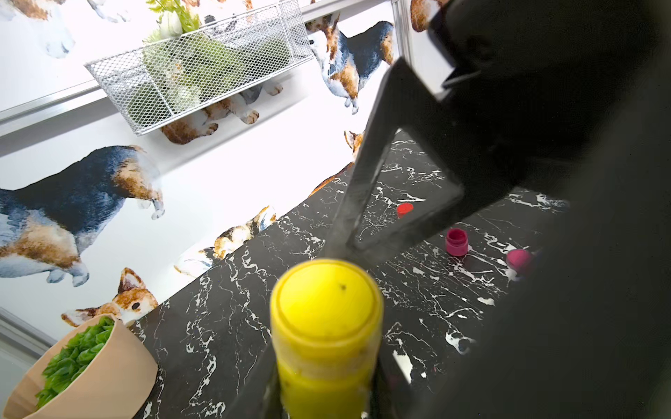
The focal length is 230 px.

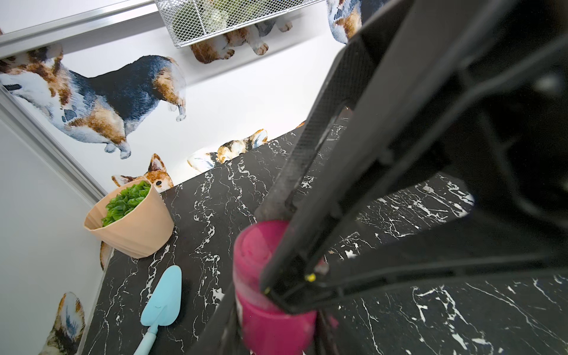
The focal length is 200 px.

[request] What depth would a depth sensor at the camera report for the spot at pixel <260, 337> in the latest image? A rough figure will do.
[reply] The distance between the lens and the spot at pixel <260, 337> in the latest image is 66 mm.
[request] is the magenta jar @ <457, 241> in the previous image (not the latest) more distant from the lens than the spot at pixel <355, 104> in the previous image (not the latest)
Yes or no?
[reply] no
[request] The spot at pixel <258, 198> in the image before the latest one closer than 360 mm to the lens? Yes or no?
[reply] no
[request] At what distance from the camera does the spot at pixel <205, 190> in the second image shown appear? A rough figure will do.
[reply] By my estimate, the spot at pixel <205, 190> in the second image shown is 575 mm from the camera.
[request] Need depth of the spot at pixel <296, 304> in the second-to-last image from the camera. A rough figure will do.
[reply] By my estimate, the spot at pixel <296, 304> in the second-to-last image is 60 mm from the camera.
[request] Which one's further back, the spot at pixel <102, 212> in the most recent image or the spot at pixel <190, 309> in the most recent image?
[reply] Of the spot at pixel <102, 212> in the most recent image and the spot at pixel <190, 309> in the most recent image, the more remote from the camera is the spot at pixel <102, 212> in the most recent image.
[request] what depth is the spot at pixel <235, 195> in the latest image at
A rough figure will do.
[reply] The camera is separated from the spot at pixel <235, 195> in the latest image by 525 mm.
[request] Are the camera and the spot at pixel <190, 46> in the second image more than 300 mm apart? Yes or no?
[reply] yes
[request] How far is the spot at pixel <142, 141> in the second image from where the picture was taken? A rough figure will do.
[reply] In camera coordinates, the spot at pixel <142, 141> in the second image has a depth of 577 mm.
